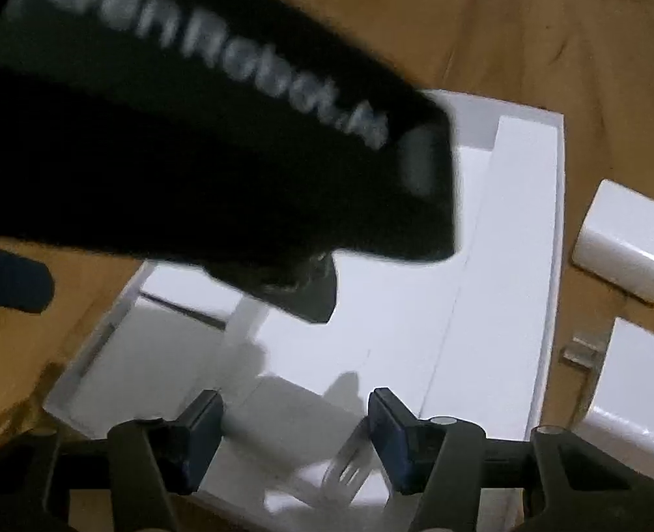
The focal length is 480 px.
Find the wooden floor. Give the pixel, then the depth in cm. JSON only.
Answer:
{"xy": [529, 28], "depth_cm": 43.6}

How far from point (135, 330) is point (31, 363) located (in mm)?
62

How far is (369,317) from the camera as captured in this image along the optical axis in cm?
20.6

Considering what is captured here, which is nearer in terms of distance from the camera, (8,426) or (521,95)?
(8,426)

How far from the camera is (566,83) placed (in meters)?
0.359

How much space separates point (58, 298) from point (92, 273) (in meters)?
0.024

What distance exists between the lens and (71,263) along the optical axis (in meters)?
0.259

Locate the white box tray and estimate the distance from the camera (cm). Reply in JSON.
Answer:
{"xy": [548, 256], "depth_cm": 20.8}

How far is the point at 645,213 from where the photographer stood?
208mm

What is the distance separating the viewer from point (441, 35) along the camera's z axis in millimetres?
421

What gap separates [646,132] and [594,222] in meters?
0.185

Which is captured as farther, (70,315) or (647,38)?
(647,38)

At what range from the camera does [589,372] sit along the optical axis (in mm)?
189

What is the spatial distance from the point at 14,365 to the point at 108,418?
0.236 ft

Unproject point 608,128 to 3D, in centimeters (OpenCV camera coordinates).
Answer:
(21.8, -10.6, 31.7)

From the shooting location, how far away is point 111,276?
251 millimetres

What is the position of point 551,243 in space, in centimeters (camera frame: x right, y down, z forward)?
(10.7, -1.1, 21.2)

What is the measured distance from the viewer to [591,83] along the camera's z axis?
36.2 centimetres

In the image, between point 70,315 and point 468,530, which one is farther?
point 70,315
